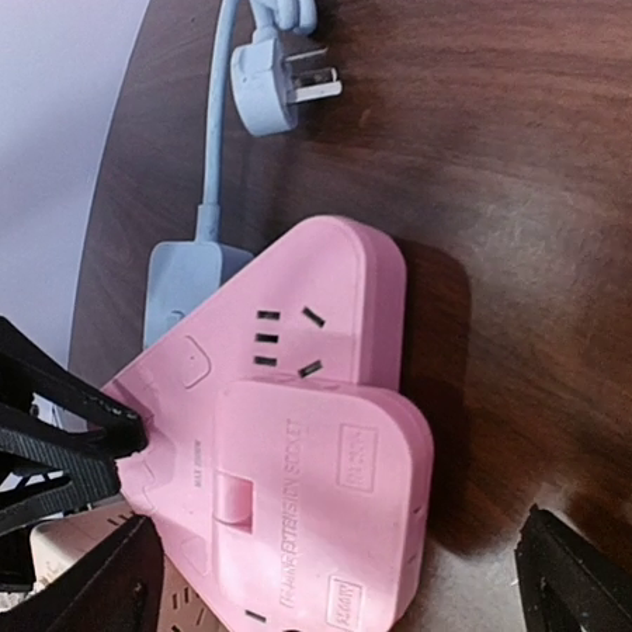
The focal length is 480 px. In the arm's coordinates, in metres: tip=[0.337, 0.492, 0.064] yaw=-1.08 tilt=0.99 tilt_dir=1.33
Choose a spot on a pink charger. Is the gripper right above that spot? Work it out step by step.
Pink charger: pixel (280, 478)
Spot straight below the gripper: (348, 544)
Gap right in the picture ≈ -0.017 m
Gap up in the picture ≈ 0.013 m
Picture right, in the arm's axes = (cos(yaw), sin(yaw)) = (cos(-1.08), sin(-1.08)) = (0.471, -0.882)
Picture up, in the arm's axes = (-sin(yaw), cos(yaw)) = (0.882, 0.471)
Move = gap right × picture right + gap up × picture up = -0.017 × (0.471, -0.882) + 0.013 × (0.882, 0.471) = (0.003, 0.021) m
New position = tip + move = (0.337, 0.492) + (0.003, 0.021) = (0.340, 0.513) m
Distance to move = √(0.003² + 0.021²) = 0.021 m
Lined up (within 0.02 m)? 0.021 ≥ 0.02, so no
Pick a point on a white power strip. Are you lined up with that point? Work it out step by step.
White power strip: pixel (62, 541)
Spot straight below the gripper: (348, 544)
Gap right in the picture ≈ -0.107 m
Gap up in the picture ≈ -0.027 m
Picture right, in the arm's axes = (cos(yaw), sin(yaw)) = (cos(-1.08), sin(-1.08)) = (0.471, -0.882)
Picture up, in the arm's axes = (-sin(yaw), cos(yaw)) = (0.882, 0.471)
Move = gap right × picture right + gap up × picture up = -0.107 × (0.471, -0.882) + (-0.027) × (0.882, 0.471) = (-0.074, 0.082) m
New position = tip + move = (0.337, 0.492) + (-0.074, 0.082) = (0.263, 0.574) m
Distance to move = √((-0.074)² + 0.082²) = 0.110 m
Lined up (within 0.02 m)? 0.110 ≥ 0.02, so no
